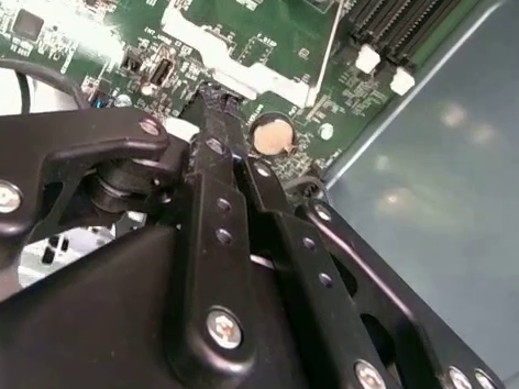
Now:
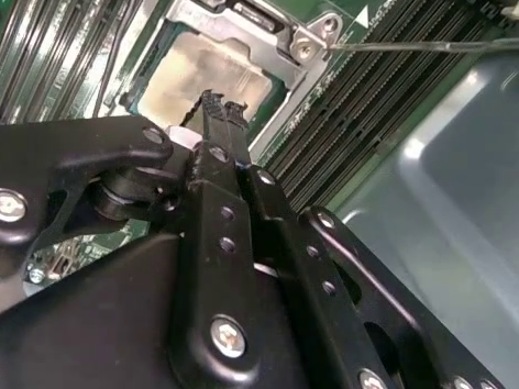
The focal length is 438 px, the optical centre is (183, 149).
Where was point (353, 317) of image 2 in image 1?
on the gripper
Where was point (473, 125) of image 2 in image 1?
out of view
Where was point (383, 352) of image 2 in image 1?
on the gripper
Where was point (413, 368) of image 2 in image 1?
on the gripper
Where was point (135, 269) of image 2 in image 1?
on the gripper
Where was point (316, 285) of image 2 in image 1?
on the gripper
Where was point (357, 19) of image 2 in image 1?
out of view
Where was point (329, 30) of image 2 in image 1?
out of view
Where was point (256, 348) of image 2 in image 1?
on the gripper
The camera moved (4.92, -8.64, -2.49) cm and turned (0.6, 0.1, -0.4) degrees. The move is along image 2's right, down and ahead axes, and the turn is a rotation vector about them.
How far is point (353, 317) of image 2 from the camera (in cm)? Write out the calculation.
Same point in image 1: it moves with the camera, so can't triangulate
Depth ≈ 8.0 cm
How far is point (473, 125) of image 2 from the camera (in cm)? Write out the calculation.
Same point in image 1: out of view, so can't triangulate
Depth ≈ 17.1 cm
